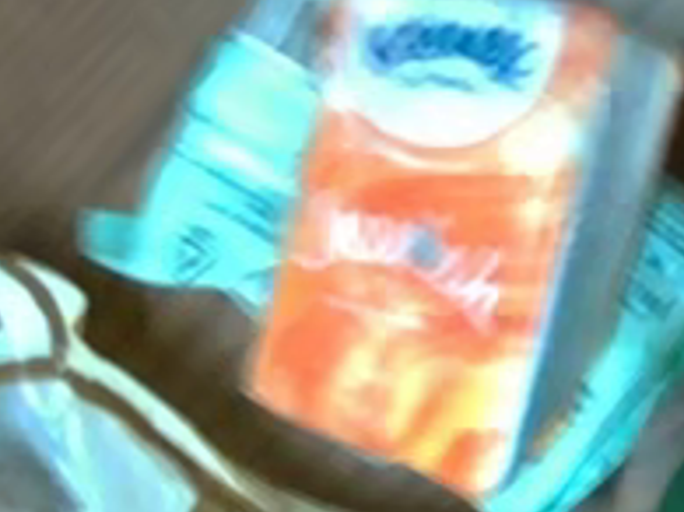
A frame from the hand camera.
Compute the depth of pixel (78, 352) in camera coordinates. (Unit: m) 0.227m.
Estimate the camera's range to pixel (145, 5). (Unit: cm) 25.1cm.
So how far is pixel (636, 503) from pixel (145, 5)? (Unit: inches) 5.7in.
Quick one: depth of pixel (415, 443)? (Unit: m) 0.173m.
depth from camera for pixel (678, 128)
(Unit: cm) 21.3cm.
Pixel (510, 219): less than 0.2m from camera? Yes.
